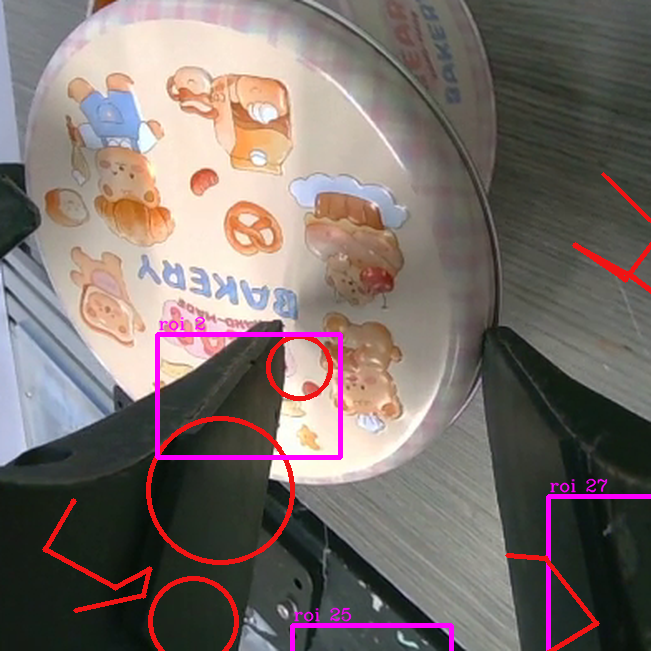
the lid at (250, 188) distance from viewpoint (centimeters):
14.2
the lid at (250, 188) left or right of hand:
left
